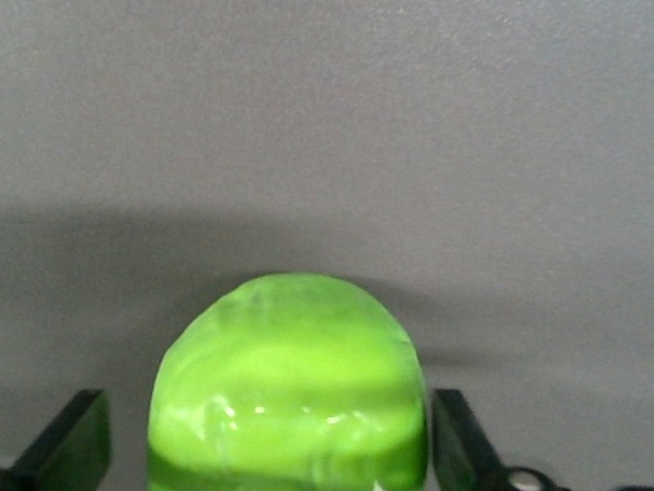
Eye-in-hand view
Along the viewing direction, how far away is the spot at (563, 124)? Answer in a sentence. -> I'd say 17.6 cm.
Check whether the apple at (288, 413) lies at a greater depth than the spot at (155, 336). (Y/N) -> N
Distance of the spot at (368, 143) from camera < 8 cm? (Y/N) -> N
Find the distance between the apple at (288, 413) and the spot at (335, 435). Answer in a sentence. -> They're about 1.1 cm apart.
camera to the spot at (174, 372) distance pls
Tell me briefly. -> Depth: 13.3 cm.
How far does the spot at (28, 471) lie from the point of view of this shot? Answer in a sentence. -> It's about 11.6 cm away.
